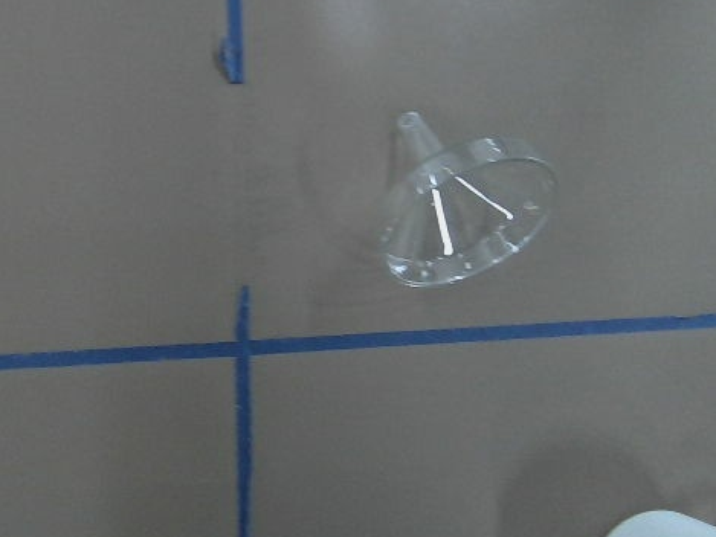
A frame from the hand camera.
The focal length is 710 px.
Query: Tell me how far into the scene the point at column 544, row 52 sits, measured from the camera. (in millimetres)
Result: It's 454 millimetres away.
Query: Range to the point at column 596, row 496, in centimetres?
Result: Around 44 centimetres.
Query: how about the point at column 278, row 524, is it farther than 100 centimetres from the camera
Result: no
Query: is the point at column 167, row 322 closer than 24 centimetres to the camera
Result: no
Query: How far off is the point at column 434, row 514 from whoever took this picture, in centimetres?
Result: The depth is 42 centimetres.
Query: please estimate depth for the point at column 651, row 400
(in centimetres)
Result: It's roughly 45 centimetres from the lens.
